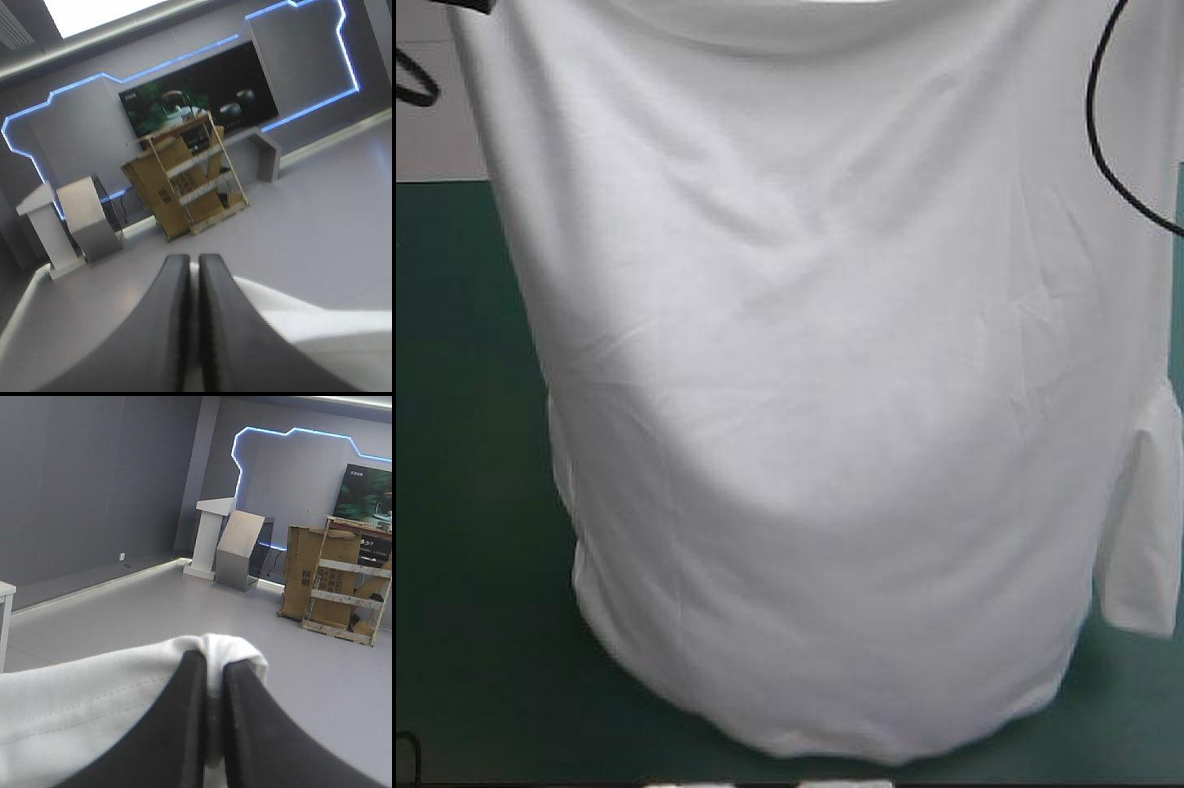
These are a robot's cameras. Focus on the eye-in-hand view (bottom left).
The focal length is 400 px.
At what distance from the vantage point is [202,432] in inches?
239.27

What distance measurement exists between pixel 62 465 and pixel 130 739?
12.560 feet

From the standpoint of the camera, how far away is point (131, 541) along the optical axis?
5.15 m

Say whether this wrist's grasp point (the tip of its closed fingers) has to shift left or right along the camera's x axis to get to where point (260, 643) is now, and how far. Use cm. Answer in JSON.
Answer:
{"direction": "right", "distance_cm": 59.3}

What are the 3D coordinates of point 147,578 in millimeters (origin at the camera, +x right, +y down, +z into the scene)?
(-608, -170, 5061)

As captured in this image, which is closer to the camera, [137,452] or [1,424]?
[1,424]

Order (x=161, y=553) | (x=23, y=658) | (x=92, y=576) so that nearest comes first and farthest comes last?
(x=23, y=658), (x=92, y=576), (x=161, y=553)

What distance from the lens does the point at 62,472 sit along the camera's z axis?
3572 mm

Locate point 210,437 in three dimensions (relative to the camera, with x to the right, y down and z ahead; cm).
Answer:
(21.8, -235.1, 606.9)

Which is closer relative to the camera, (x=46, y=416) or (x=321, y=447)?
(x=46, y=416)

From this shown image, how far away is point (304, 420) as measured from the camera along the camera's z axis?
5.48 m

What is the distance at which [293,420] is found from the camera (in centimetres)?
553.3

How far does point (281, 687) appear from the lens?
3.03m

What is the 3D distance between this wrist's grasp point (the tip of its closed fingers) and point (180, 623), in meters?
3.76

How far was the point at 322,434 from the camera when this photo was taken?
5.41 metres

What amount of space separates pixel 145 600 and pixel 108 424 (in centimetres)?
180.5

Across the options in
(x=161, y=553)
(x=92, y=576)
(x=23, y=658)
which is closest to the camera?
(x=23, y=658)

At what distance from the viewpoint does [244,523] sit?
17.883 ft

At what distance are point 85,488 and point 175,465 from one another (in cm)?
206.6

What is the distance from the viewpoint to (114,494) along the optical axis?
4.46 m

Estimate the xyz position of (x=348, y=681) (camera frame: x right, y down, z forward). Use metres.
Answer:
(1.273, 0.741, 3.379)

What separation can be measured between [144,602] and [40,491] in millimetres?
1461

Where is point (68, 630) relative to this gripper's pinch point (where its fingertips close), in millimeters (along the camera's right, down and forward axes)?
(-1009, 277, 3111)

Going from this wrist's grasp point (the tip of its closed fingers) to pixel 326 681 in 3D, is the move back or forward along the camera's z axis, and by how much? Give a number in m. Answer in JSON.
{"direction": "forward", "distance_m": 3.167}

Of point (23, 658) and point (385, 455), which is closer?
point (23, 658)

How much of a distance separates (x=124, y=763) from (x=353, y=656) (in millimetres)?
4236

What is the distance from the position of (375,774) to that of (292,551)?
282.7cm
